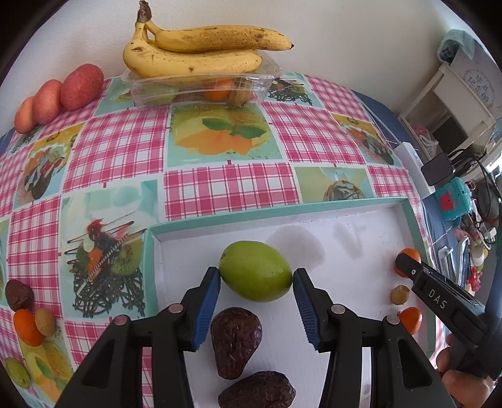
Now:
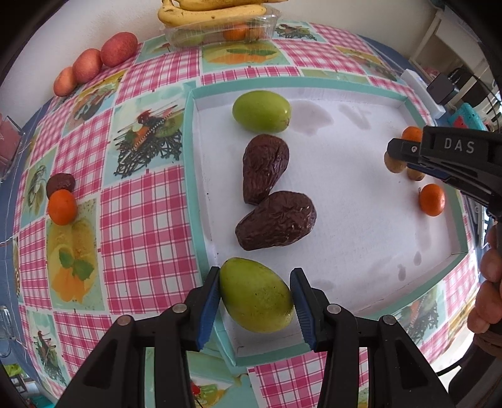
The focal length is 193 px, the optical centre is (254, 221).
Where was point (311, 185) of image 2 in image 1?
[292, 347]
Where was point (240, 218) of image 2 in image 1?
[220, 385]
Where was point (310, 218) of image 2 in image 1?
[289, 401]
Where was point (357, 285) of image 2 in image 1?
out of view
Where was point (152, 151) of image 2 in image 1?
[111, 294]
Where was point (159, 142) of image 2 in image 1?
[117, 281]
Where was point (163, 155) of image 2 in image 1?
[125, 304]
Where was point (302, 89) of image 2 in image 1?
[295, 216]
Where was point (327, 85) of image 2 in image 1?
[327, 208]
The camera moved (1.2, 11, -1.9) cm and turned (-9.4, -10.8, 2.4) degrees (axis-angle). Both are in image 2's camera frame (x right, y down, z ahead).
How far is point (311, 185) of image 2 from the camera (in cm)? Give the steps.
In image 1: (292, 347)
Lens distortion: too large to triangulate
Estimated depth ≈ 15.7 cm
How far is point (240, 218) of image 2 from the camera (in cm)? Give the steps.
In image 1: (220, 385)
Lens distortion: too large to triangulate
Estimated depth ≈ 14.9 cm
